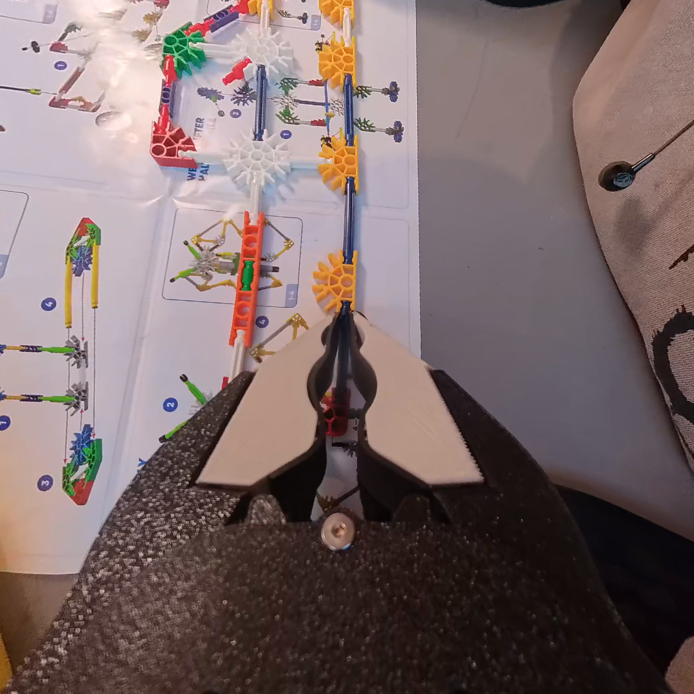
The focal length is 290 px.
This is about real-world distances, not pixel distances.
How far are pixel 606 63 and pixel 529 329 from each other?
17.5 cm

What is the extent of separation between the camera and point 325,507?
0.461 feet

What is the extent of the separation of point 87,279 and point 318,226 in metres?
0.125

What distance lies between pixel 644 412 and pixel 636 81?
183 millimetres

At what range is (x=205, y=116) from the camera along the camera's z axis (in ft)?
0.579

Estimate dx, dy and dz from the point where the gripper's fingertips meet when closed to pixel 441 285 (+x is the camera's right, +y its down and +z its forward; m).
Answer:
(0.054, -0.021, 0.015)

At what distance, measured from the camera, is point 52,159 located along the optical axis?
0.532 feet

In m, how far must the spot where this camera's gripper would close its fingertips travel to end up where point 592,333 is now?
0.144

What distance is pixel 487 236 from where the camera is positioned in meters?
0.176

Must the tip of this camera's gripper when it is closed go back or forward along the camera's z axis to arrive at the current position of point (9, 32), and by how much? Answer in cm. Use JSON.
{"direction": "forward", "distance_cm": 2.2}

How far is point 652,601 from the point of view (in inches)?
4.91

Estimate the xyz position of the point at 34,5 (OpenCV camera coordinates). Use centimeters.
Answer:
(-19.3, -21.0, 18.0)

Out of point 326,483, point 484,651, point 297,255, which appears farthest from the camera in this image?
point 297,255

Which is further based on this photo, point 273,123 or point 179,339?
point 273,123

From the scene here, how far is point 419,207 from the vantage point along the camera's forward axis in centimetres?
17.7

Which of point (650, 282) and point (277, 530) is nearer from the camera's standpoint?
point (277, 530)

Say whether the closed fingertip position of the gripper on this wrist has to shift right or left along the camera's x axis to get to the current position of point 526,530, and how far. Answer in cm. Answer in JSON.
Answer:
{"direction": "right", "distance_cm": 3.5}

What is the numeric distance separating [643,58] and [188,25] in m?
0.261

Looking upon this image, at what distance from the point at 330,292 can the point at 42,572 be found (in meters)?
0.179

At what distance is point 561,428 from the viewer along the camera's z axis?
157mm

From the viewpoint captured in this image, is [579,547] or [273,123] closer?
[579,547]

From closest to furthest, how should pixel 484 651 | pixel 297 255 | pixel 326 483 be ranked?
pixel 484 651 → pixel 326 483 → pixel 297 255

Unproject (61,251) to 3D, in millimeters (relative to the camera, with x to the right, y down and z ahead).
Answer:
(-150, -50, 153)

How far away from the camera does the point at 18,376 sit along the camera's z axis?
14.0cm

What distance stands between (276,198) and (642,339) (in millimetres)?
230

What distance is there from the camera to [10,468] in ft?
0.433

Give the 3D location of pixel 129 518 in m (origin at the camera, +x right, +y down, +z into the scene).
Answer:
(-0.043, 0.034, 0.057)
